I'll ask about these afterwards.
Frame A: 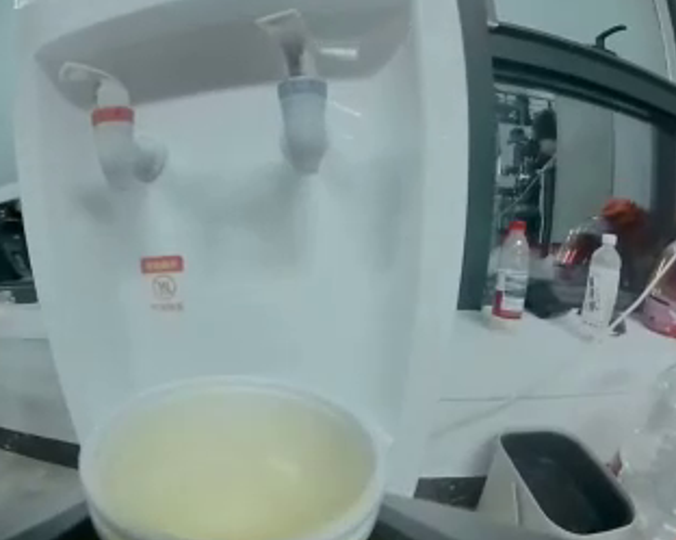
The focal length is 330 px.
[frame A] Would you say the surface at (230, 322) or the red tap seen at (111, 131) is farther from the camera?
The surface at (230, 322)
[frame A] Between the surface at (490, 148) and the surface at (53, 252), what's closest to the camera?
The surface at (53, 252)
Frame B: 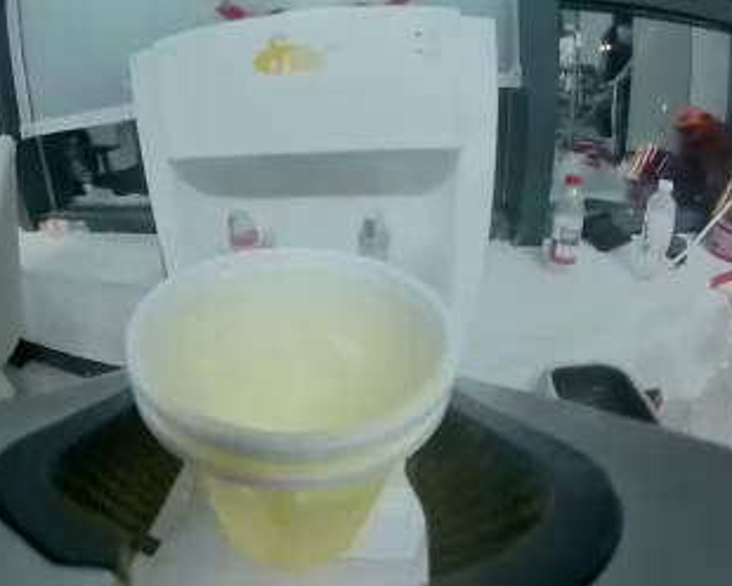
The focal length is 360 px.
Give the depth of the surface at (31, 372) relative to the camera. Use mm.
936 mm
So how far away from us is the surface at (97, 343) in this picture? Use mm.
874 mm
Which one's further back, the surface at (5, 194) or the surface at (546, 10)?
The surface at (546, 10)
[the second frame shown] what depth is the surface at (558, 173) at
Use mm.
957 mm
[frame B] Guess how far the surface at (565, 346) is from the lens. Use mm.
772 mm
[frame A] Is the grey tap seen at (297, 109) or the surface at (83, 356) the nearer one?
The grey tap seen at (297, 109)
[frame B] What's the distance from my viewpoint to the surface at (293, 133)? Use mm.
239 mm
